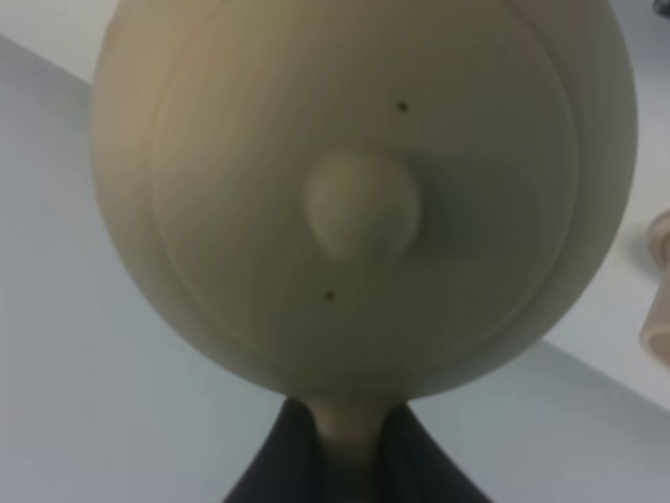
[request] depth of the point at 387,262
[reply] 9 cm
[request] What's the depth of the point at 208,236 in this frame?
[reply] 9 cm
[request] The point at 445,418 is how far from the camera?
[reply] 43 cm
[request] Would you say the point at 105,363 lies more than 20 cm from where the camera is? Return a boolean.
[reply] true
